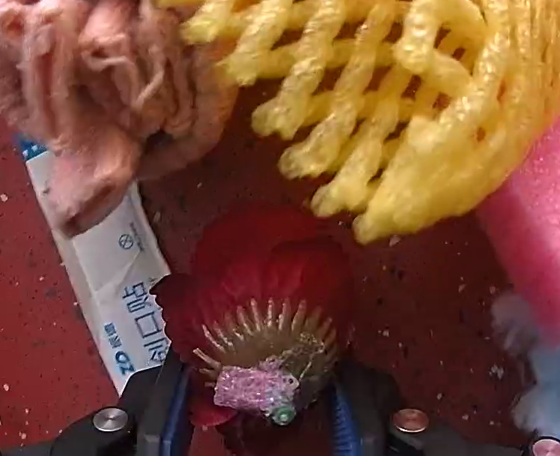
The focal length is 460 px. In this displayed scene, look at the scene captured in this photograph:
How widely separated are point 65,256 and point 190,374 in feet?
0.180

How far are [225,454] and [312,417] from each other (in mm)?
28

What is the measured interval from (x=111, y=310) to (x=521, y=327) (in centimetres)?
11.7

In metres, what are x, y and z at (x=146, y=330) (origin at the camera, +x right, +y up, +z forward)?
(-0.036, -0.028, 0.121)

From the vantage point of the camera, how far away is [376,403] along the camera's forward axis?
3.35 inches

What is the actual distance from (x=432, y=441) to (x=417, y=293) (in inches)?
2.12

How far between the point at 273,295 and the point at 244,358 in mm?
13

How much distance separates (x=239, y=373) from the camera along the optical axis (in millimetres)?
80

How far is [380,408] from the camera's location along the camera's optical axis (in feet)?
0.275

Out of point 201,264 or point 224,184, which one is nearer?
point 201,264

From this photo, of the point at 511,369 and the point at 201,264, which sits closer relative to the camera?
the point at 201,264

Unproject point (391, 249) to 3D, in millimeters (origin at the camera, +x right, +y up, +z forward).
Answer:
(30, -6, 121)

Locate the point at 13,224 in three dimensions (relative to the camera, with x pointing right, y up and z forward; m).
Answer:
(-0.078, 0.001, 0.120)

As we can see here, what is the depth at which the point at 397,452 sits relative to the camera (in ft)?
0.243

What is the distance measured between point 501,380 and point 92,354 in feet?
0.399

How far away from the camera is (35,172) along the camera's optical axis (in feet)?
0.386

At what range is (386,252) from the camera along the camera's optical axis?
0.121 m

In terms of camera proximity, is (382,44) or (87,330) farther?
(87,330)

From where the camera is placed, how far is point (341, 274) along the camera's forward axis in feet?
0.308

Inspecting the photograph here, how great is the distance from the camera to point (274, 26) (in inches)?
2.29

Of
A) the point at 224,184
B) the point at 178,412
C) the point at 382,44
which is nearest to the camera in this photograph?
the point at 382,44

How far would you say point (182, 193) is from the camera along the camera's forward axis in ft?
0.392

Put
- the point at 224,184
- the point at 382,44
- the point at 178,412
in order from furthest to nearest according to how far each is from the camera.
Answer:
1. the point at 224,184
2. the point at 178,412
3. the point at 382,44
